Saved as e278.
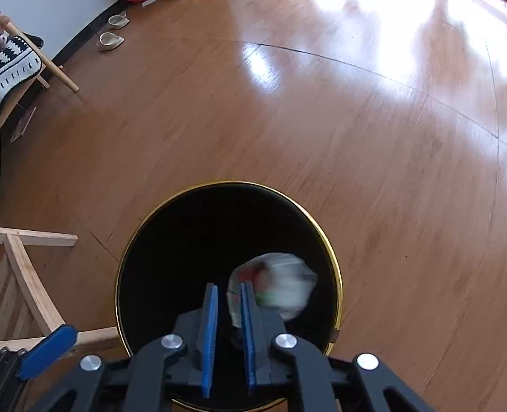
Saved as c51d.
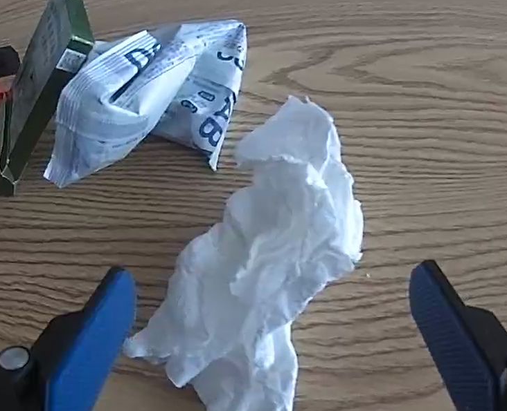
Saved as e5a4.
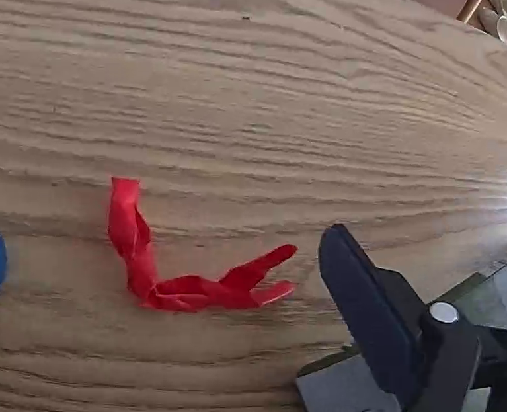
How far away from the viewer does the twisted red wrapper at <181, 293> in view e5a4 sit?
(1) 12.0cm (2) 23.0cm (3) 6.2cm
1

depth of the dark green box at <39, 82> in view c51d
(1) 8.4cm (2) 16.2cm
2

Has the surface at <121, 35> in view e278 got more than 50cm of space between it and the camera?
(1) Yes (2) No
1

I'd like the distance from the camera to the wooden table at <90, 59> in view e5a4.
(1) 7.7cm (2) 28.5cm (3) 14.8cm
3

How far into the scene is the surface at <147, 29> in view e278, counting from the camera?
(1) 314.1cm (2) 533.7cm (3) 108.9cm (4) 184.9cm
3

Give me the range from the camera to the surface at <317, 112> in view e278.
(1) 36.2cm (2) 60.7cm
2

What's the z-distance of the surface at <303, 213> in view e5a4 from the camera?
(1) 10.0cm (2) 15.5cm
2

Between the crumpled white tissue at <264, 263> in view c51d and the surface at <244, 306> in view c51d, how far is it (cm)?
1.6cm

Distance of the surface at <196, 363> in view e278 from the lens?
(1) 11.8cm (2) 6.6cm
2

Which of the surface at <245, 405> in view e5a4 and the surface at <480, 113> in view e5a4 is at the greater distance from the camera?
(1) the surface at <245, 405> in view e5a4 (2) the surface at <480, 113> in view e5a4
2

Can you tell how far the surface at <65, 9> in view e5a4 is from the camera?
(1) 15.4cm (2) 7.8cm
1

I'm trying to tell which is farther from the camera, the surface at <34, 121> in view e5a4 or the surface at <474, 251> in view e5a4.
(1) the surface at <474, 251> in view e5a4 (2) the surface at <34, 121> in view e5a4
1

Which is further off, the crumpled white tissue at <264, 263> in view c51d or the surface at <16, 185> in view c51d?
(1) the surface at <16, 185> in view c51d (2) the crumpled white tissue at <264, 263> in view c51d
1

